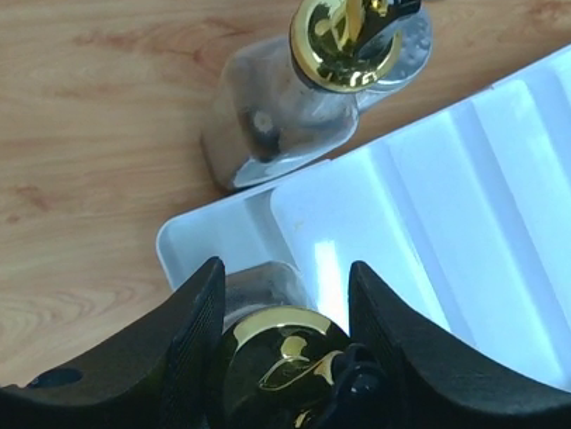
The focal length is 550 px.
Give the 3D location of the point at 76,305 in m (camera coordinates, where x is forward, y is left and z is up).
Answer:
(0.394, 0.149, -0.065)

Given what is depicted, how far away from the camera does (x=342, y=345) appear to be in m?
0.116

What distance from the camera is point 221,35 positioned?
42.3cm

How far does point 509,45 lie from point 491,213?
0.496 feet

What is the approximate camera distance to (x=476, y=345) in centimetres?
44.2

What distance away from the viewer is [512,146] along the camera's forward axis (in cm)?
46.7

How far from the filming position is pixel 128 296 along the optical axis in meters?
0.402

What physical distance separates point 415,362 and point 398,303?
1.15 inches

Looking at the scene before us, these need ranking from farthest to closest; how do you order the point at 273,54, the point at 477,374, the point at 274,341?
the point at 273,54 → the point at 274,341 → the point at 477,374

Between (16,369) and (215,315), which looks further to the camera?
(16,369)

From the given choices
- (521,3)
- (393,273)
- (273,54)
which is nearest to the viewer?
(273,54)

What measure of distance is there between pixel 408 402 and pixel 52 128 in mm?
386

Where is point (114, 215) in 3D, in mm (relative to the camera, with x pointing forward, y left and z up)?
(402, 125, -1)

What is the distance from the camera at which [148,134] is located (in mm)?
409

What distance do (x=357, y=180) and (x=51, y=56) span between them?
24.8 cm

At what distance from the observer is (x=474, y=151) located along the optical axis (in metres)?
0.449

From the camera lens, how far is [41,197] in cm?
39.2

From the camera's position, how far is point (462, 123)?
44.8cm

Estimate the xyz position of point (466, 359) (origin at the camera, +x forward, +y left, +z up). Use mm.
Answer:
(82, -27, -22)

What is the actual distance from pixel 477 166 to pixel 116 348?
0.414 metres

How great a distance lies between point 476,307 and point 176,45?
0.318m

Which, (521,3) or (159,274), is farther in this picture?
(521,3)

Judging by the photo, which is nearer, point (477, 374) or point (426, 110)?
point (477, 374)
